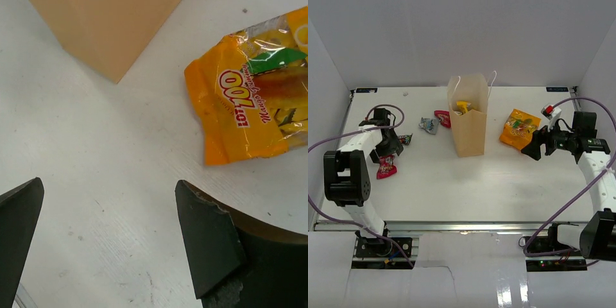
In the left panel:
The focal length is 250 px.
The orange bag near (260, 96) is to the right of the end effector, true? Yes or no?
Yes.
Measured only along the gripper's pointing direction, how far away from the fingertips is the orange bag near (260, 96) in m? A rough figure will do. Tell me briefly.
0.13 meters.
